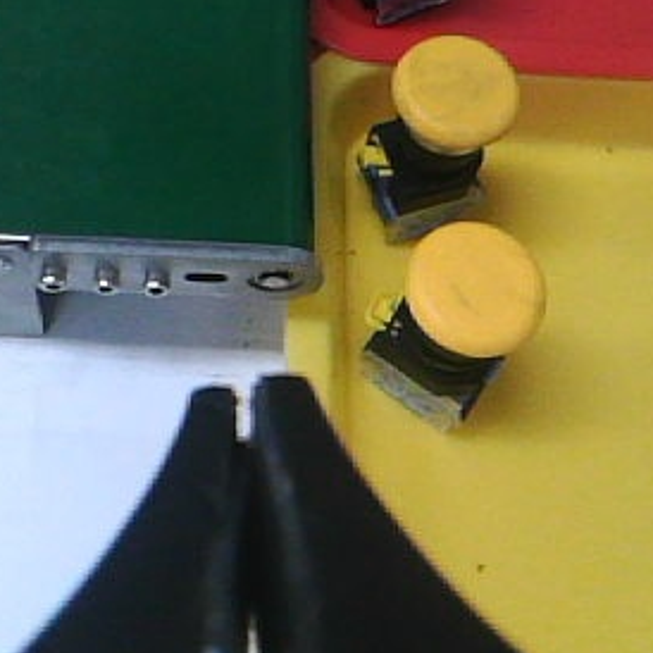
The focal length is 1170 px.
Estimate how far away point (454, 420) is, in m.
0.359
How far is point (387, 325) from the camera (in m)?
0.356
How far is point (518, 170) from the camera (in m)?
0.418
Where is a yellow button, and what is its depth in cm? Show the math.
Pixel: (475, 289)
Edges: (406, 289), (544, 289)
Size in the image = 544 − 406 = 138 px
Real size ≈ 3.7 cm
Distance from the camera = focal length × real size / size in the image = 1170 × 3.7 / 138 = 31.4 cm
